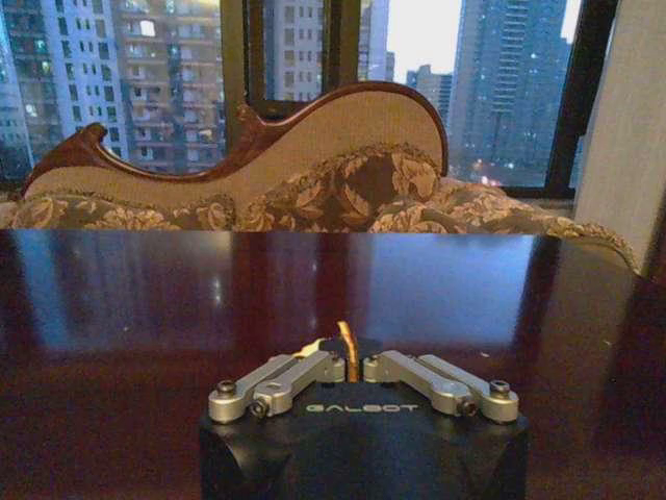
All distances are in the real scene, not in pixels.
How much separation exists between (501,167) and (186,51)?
189.4 centimetres

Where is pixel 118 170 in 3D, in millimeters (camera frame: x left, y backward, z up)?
(784, -1504, 303)

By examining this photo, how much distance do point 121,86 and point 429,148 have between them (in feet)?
5.46

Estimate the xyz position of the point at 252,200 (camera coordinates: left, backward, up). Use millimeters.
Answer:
(281, -1500, 189)

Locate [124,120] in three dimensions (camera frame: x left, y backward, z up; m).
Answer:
(1.107, -2.189, 0.712)

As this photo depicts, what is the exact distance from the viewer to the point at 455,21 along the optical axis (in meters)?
2.16

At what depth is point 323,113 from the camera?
1492 millimetres

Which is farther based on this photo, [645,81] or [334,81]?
[334,81]

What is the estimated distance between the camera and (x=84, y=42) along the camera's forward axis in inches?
80.64

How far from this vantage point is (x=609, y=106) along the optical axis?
65.95 inches

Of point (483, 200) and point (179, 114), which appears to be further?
point (179, 114)

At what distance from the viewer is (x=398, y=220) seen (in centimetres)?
102.5

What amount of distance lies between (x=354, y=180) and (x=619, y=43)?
1.29 meters

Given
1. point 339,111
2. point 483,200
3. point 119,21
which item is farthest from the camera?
point 119,21

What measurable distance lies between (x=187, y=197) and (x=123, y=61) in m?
1.13

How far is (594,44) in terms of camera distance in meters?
2.23

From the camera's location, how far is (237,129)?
2217mm

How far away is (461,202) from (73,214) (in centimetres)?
121.1

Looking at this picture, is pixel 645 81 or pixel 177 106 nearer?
pixel 645 81

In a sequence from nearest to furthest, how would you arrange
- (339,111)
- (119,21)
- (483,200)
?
(483,200) < (339,111) < (119,21)

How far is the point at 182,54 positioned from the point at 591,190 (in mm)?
2089

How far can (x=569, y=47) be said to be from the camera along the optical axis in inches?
89.24

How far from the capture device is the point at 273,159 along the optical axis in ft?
4.99
